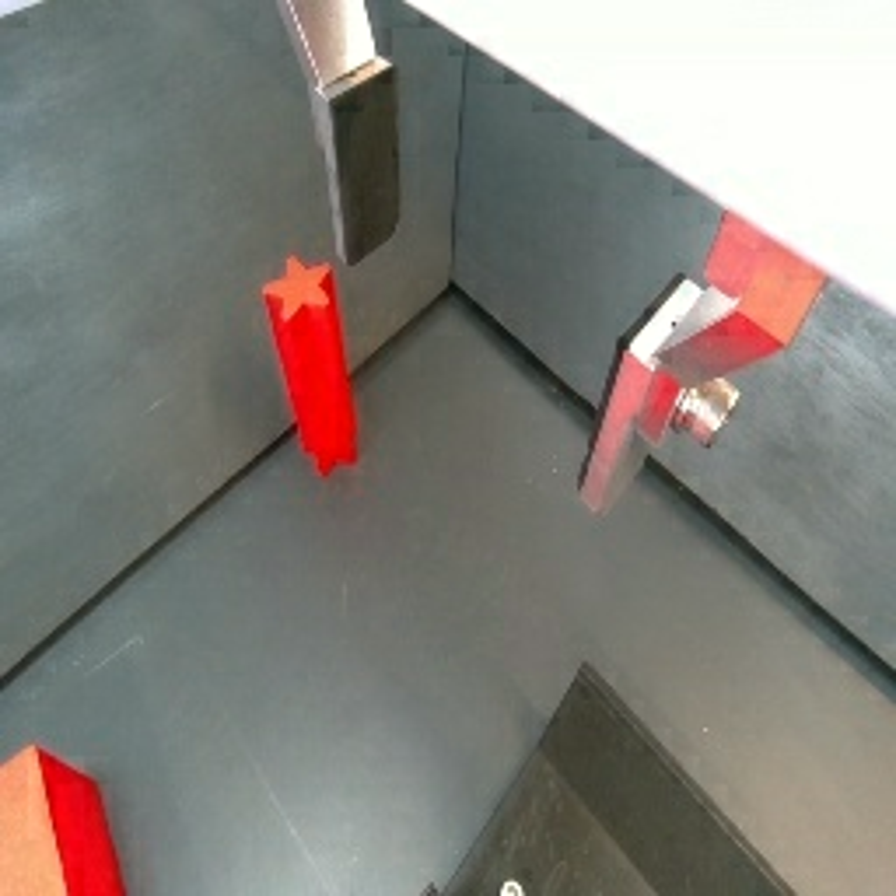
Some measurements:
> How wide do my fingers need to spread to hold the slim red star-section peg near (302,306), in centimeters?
About 3.1 centimeters across.
